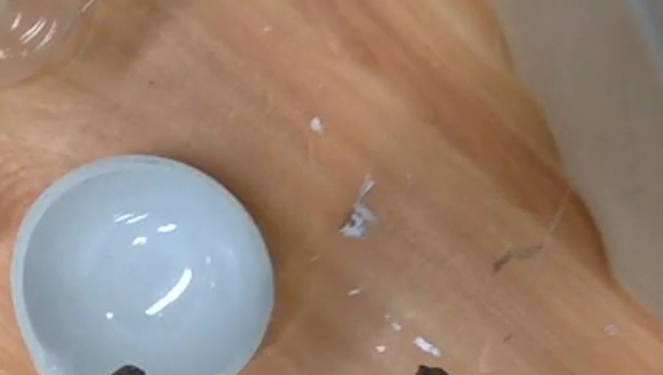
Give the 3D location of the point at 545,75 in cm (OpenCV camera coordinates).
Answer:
(5.5, -2.8, 21.7)

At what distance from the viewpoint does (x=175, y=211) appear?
20.6cm

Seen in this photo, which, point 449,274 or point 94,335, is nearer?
point 94,335

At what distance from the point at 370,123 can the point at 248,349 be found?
0.070 meters

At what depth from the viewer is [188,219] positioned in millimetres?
206

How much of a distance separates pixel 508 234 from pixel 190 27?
0.104 m

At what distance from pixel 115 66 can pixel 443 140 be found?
0.091 m

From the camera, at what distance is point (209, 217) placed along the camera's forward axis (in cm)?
20.6

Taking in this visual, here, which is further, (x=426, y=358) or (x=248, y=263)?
(x=426, y=358)

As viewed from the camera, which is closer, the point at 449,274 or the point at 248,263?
the point at 248,263

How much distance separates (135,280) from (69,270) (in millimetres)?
16

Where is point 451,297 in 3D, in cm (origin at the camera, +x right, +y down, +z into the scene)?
(3.4, 3.2, 23.3)

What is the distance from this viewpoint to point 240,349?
206 mm

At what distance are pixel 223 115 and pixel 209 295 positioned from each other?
50 mm

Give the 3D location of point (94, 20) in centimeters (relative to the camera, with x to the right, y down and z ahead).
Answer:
(-6.2, -4.3, 22.1)

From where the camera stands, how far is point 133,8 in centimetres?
22.2

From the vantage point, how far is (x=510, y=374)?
236 millimetres

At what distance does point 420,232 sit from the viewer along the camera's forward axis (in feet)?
0.759

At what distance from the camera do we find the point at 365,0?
22.7 centimetres

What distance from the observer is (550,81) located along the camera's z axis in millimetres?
214

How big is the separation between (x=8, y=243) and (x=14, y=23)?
0.192 feet
